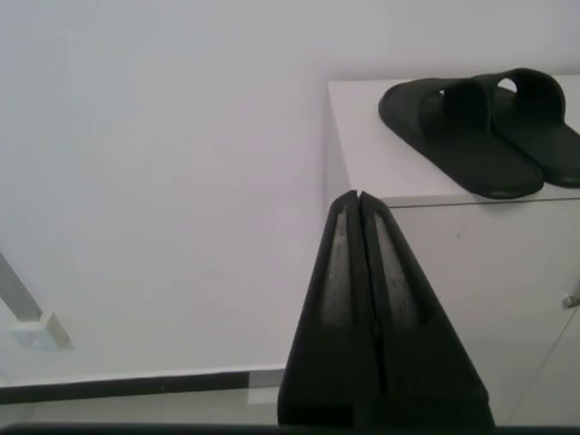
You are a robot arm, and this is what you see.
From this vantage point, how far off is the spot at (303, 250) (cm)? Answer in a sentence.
The spot at (303, 250) lies at roughly 66.3 centimeters from the camera.
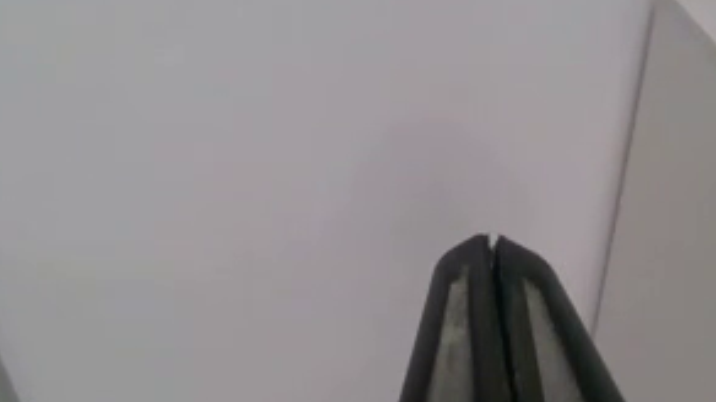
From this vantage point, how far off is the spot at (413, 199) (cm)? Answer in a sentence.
The spot at (413, 199) lies at roughly 61.7 centimeters from the camera.
